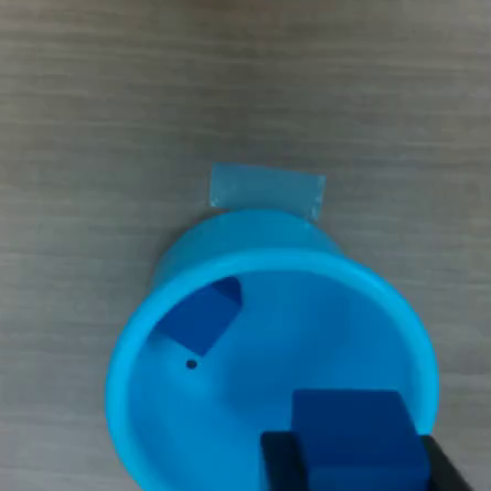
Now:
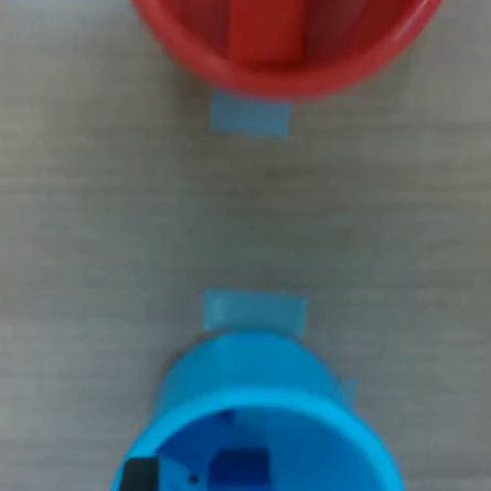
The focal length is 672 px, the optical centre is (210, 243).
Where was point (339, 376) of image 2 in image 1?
hidden
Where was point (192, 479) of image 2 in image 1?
[190, 364]
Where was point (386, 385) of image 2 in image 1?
[396, 274]
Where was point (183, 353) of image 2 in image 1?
[183, 232]
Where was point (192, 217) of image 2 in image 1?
[200, 78]
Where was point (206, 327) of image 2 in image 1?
[209, 204]
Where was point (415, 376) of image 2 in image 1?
[427, 266]
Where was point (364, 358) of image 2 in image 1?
[375, 244]
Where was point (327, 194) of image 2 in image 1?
[350, 58]
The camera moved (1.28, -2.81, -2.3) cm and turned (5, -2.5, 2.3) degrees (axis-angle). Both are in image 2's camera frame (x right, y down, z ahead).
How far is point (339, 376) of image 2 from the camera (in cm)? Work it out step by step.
Match in image 1: hidden, so can't triangulate
Depth ≈ 29.3 cm
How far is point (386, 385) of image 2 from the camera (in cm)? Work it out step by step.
Match in image 1: (396, 274)
Lens distortion: small
Corrected for the turn = (396, 274) rotated by (-5, 2.5, -2.3) degrees = (432, 326)
Parallax in y = 326 - 385 = -59 px
Pixels from centre = 326 - 243 = 83 px
Depth = (focal length × move down - pixels from centre × move ahead) / parallax = (672 × (-2.81) - 83 × (-2.3)) / (-59) = (-1888.32 - (-190.9)) / (-59) = -1697.42 / (-59) = 28.8 cm
